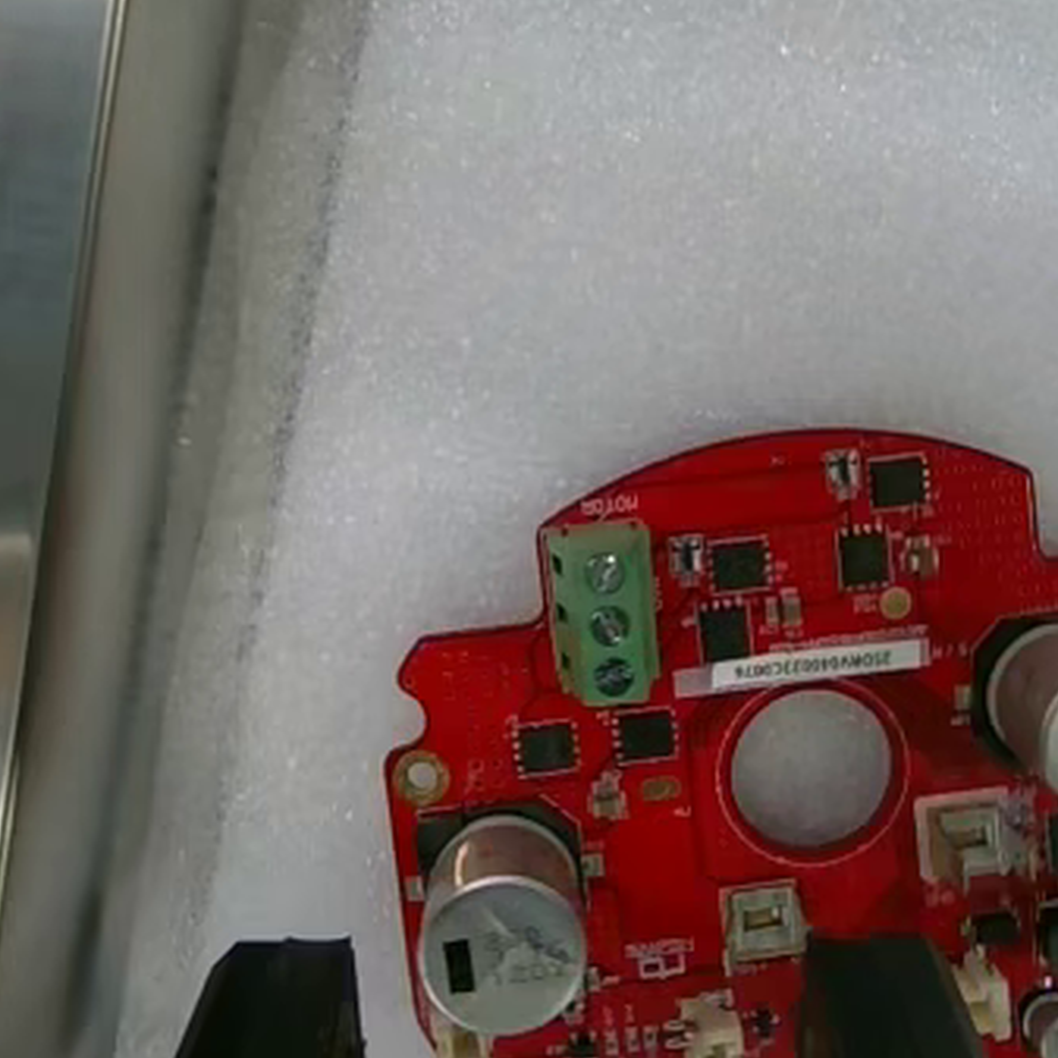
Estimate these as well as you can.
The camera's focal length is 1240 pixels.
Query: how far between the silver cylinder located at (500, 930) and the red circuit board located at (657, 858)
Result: 21 millimetres
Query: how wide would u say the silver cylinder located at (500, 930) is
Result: 16 millimetres
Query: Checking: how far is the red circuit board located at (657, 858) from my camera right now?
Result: 134 millimetres
